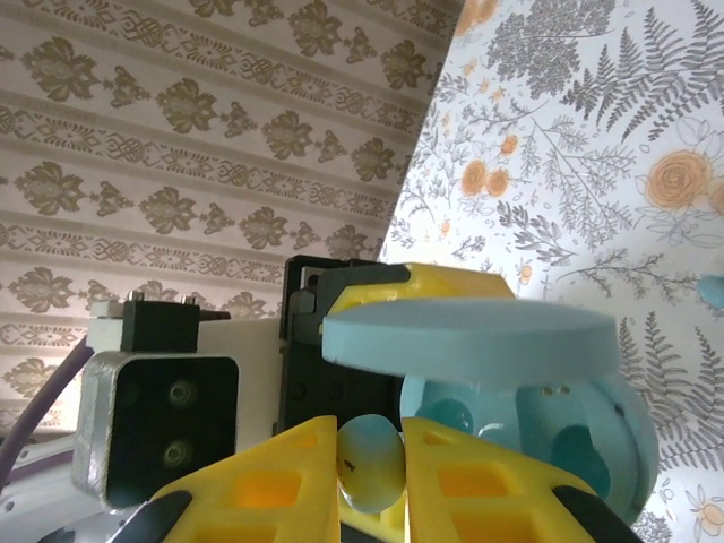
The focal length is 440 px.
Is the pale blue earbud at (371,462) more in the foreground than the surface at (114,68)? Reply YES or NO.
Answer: YES
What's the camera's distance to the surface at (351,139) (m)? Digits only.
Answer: 0.659
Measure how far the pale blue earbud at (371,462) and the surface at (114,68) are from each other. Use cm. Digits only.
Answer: 59.3
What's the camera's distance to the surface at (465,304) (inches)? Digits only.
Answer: 3.5
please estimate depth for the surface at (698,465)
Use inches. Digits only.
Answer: 10.5
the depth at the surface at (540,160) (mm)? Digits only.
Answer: 410
